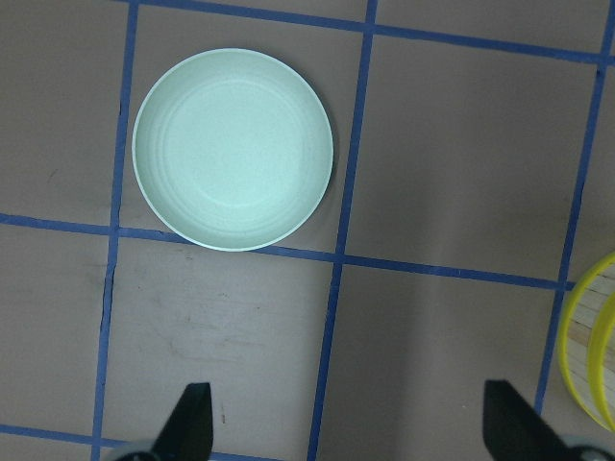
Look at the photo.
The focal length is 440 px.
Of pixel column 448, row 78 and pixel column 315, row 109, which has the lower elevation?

The one that's lower is pixel column 448, row 78.

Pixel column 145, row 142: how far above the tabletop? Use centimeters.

Measured up from the tabletop, pixel column 145, row 142 is at 2 cm.

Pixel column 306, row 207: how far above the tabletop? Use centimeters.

Relative to the tabletop, the height of pixel column 306, row 207 is 2 cm.

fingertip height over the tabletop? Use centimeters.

The tool tip's height over the tabletop is 32 cm.

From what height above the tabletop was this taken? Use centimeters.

The camera is 47 cm above the tabletop.

